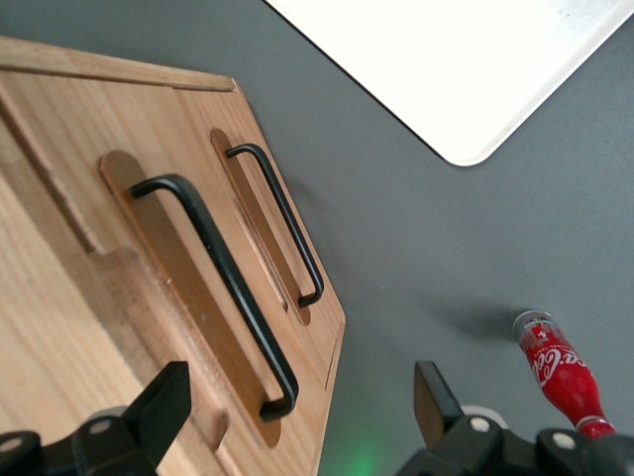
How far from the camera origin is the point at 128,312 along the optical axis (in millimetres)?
190

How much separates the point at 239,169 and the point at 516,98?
0.994ft

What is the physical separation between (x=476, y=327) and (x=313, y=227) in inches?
10.15

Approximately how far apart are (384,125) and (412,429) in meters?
0.460

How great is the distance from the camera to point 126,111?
9.11 inches

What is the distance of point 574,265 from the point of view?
461 mm

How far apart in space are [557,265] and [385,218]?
21.7 cm

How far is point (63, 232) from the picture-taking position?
0.168 m

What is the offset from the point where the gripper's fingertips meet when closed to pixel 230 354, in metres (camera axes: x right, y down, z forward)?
(-0.047, 0.019, 0.083)

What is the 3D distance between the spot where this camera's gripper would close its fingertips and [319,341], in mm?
260

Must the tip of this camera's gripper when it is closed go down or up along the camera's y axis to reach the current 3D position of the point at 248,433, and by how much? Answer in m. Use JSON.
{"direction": "down", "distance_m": 0.066}

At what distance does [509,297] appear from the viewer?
1.603ft

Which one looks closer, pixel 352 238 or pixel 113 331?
pixel 113 331

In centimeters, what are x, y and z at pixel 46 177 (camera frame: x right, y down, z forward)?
(-12.2, -2.7, 16.7)

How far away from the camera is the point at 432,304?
1.677ft

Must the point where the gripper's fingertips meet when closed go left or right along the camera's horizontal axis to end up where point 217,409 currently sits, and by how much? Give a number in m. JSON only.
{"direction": "left", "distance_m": 0.051}

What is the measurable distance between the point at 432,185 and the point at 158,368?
1.197ft

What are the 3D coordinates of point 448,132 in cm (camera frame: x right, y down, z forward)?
(14.2, -11.9, 42.9)

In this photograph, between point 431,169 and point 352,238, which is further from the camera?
point 352,238

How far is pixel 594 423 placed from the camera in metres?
0.341

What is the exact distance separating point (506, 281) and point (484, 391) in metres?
0.176

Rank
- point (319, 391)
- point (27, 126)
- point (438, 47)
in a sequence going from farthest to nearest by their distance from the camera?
point (438, 47) > point (319, 391) > point (27, 126)

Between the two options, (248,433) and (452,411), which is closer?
(452,411)

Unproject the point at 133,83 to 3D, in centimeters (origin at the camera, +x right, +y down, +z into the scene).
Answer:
(-12.4, -10.2, 25.0)

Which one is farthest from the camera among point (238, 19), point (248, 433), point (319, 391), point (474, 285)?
point (474, 285)

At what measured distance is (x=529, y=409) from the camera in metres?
0.542

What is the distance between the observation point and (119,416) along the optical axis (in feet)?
0.349
